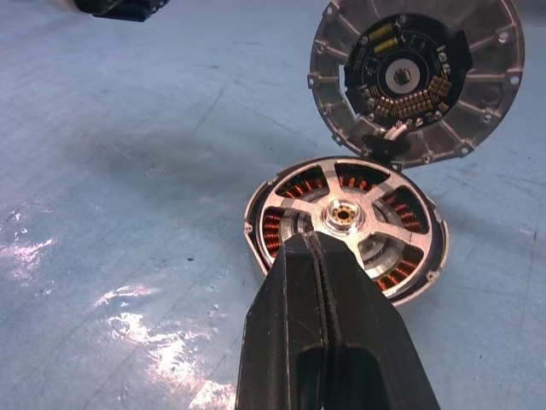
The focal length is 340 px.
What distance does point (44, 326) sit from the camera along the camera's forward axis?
161mm

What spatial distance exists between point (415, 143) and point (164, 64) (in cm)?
28.5

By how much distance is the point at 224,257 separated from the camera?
7.39 inches

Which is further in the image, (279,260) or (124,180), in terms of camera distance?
(124,180)

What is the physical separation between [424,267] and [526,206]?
115 millimetres

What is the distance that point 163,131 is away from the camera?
0.882 ft

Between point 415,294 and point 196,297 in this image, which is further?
point 196,297

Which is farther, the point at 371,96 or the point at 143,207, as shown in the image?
the point at 143,207

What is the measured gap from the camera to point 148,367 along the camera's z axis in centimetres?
14.8

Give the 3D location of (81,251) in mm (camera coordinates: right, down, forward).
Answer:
(-107, 26, 191)

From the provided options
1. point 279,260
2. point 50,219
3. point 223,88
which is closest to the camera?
point 279,260

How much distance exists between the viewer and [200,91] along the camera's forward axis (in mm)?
309

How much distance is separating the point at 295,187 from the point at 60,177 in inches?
6.72

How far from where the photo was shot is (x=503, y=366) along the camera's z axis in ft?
0.48

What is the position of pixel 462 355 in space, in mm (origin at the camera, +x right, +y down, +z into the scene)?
(87, 68, 150)

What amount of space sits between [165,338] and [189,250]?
5.0cm

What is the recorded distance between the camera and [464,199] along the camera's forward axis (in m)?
0.21

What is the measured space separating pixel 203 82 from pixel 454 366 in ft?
0.97

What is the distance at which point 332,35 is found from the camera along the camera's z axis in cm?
15.9

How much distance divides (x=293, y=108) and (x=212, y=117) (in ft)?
0.23

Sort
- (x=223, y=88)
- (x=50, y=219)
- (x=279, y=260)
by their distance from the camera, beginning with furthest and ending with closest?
(x=223, y=88) > (x=50, y=219) > (x=279, y=260)

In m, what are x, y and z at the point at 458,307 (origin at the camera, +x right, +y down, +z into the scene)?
(0.094, 0.051, 0.165)

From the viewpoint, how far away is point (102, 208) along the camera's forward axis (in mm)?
214
